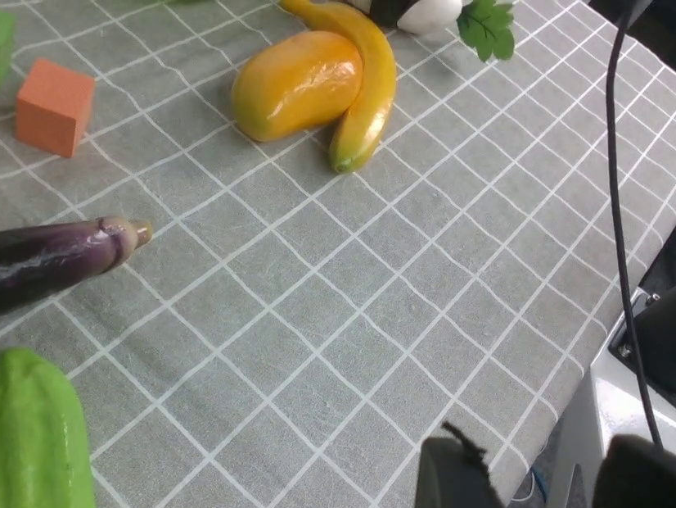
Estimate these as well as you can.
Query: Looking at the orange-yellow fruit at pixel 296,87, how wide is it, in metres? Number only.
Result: 0.06
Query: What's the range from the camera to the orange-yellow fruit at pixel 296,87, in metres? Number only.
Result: 0.48
